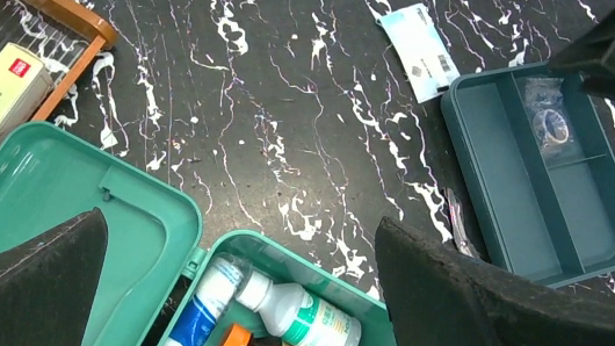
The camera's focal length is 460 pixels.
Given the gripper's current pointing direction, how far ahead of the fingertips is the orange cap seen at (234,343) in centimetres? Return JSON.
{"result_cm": 4.0}
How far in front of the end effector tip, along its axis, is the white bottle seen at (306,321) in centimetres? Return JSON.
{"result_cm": 5.4}
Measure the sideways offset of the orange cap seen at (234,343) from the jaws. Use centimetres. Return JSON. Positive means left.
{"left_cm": 0.5}
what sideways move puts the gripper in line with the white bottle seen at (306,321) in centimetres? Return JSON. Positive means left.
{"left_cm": -5.1}
